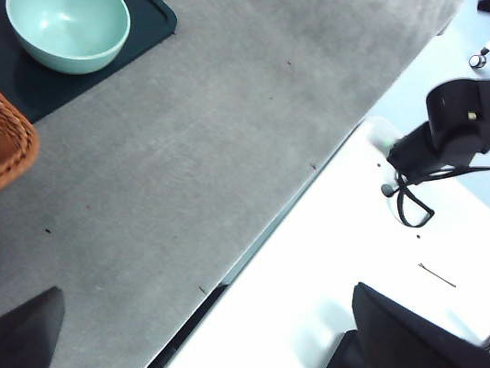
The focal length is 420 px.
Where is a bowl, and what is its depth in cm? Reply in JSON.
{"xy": [71, 21], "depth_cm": 48.0}
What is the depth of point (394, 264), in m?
0.492
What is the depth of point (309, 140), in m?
0.537
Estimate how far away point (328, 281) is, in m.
0.459
